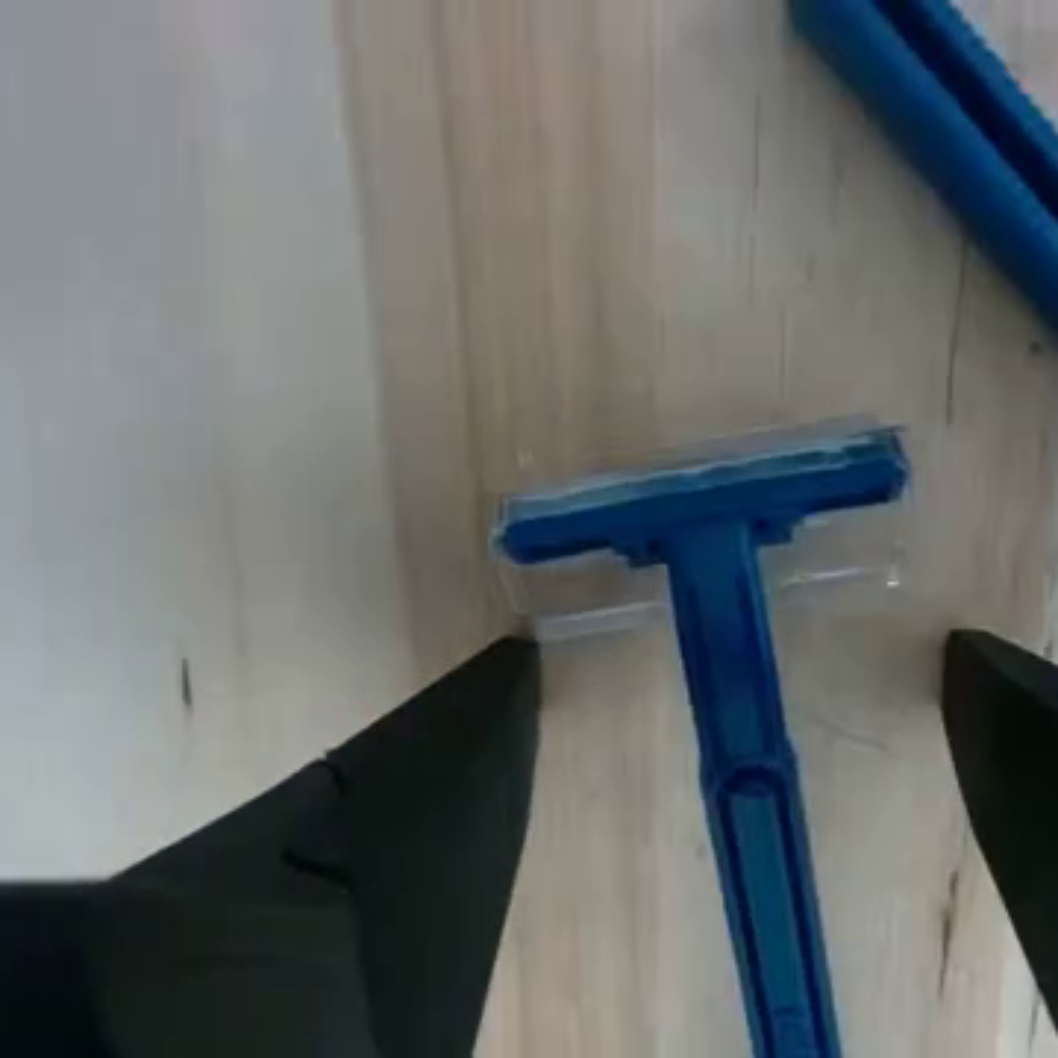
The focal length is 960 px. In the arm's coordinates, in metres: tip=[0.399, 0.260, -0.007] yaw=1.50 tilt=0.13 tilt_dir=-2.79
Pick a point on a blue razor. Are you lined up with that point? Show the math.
Blue razor: at (721, 636)
Spot straight below the gripper: (764, 688)
Offset right in the picture ≈ -0.005 m
Offset up in the picture ≈ 0.013 m
Picture right, in the arm's axes = (cos(yaw), sin(yaw)) = (cos(1.50), sin(1.50)) = (0.071, 0.997)
Picture up, in the arm's axes = (-sin(yaw), cos(yaw)) = (-0.997, 0.071)
Move = offset right × picture right + offset up × picture up = -0.005 × (0.071, 0.997) + 0.013 × (-0.997, 0.071) = (-0.013, -0.004) m
Target = tip + move = (0.399, 0.260) + (-0.013, -0.004) = (0.386, 0.256) m
Length of the move = √((-0.013)² + (-0.004)²) = 0.014 m
Lined up (within 0.02 m)? 0.014 < 0.02, so yes
